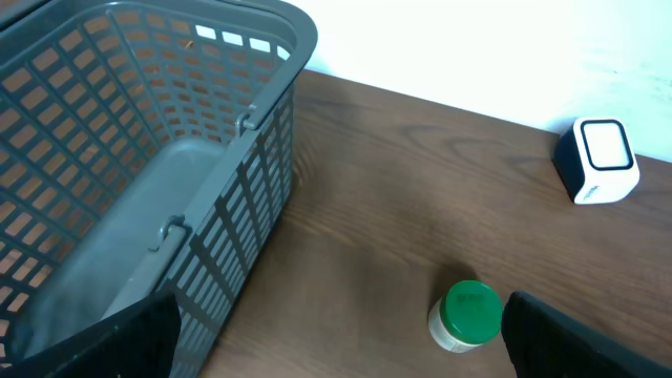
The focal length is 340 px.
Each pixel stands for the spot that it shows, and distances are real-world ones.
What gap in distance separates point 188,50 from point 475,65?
0.459m

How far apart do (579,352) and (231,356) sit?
43.4 cm

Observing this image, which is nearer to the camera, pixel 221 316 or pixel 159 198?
pixel 221 316

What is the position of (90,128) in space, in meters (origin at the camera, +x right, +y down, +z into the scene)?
(-0.309, -0.075, 0.420)

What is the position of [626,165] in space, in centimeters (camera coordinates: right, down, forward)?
(43.4, -3.6, 50.9)

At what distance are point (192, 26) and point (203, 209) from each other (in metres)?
0.265

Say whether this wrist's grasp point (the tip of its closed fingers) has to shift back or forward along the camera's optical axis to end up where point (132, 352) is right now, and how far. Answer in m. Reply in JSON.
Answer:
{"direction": "back", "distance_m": 0.017}

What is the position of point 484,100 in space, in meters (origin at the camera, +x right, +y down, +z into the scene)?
(0.274, -0.167, 0.638)

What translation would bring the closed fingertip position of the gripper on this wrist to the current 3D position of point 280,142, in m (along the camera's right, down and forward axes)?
(-0.062, -0.085, 0.277)

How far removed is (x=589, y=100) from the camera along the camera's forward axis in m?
0.568

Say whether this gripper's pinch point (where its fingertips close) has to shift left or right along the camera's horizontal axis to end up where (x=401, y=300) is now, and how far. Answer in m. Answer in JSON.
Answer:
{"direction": "right", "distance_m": 0.086}

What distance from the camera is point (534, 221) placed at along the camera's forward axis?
0.534m

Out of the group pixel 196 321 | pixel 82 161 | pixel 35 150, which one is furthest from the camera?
pixel 82 161

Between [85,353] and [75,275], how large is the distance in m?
0.494

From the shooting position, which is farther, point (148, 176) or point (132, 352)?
point (148, 176)

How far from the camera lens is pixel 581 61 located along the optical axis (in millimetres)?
524

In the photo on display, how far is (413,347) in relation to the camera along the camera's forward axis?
1.416ft

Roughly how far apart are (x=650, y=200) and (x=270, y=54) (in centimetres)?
64.2

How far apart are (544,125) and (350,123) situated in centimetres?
36.5

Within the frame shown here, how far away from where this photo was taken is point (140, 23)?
15.73 inches

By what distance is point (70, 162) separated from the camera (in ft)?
1.343

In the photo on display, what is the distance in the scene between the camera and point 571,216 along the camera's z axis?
54.0cm

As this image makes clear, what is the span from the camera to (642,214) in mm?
544

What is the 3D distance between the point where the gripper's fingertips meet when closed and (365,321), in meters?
0.380

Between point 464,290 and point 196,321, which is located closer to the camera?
point 196,321

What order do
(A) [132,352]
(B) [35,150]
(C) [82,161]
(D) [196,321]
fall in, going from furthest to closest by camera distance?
(C) [82,161]
(B) [35,150]
(D) [196,321]
(A) [132,352]

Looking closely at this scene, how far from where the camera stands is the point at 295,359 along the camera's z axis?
42.1 cm
